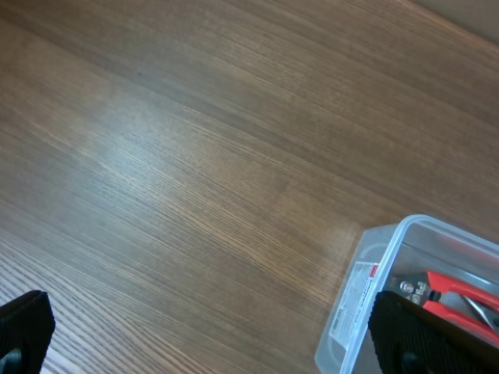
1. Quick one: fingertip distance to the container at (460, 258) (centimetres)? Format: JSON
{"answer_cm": 39.2}
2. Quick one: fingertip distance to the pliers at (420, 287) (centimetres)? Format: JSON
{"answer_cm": 35.0}
